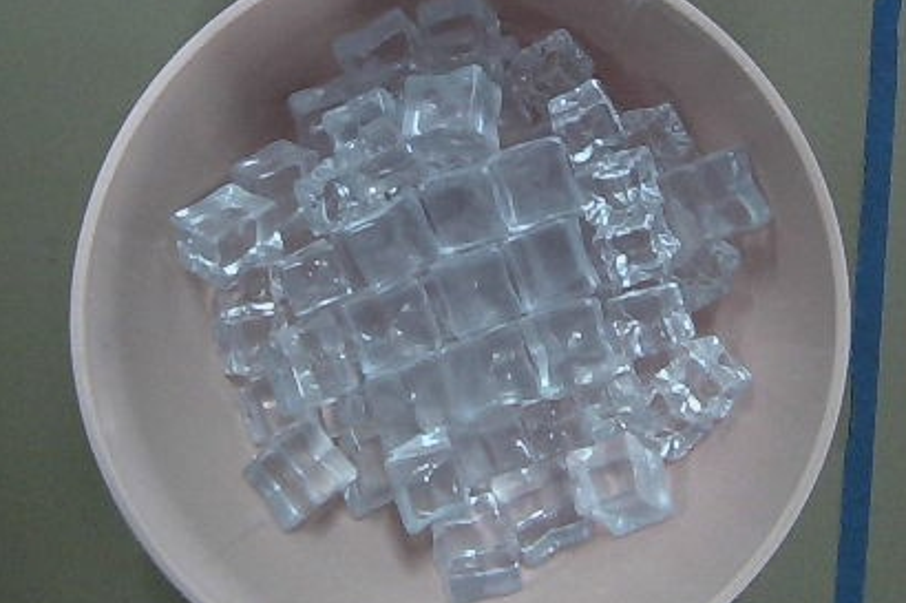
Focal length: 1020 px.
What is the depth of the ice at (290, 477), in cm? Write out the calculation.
True span ~ 2.5 cm
Opposite edges: (266, 498), (330, 445)
Span in pixels = sqrt((330 - 266)**2 + (498 - 445)**2) = 83 px
Depth = focal length * true span / span in pixels = 1020 * 2.5 / 83 = 30.7 cm
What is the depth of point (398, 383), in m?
0.307
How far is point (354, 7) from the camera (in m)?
0.298
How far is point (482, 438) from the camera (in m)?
0.307
